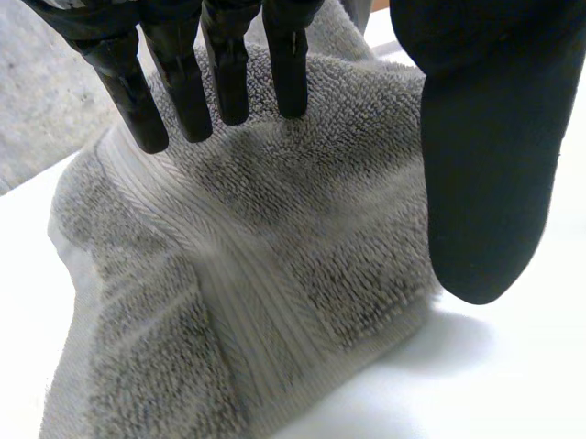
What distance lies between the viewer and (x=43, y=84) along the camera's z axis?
0.652 metres

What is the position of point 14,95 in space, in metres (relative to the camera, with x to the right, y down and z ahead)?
(-0.483, -0.214, 0.621)

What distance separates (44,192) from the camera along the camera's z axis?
593 millimetres

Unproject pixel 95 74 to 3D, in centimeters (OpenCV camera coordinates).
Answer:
(-39.3, -28.9, 71.6)

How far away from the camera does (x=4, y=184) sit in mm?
619

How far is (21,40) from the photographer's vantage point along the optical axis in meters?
0.623

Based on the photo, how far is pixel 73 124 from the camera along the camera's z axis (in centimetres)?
69.4

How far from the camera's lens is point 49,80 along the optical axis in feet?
2.158

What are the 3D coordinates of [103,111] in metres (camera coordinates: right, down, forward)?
(-0.388, -0.221, 0.733)

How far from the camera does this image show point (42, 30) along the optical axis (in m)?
0.645

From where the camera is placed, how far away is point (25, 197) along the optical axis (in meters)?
0.590

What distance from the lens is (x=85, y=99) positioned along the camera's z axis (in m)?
0.707
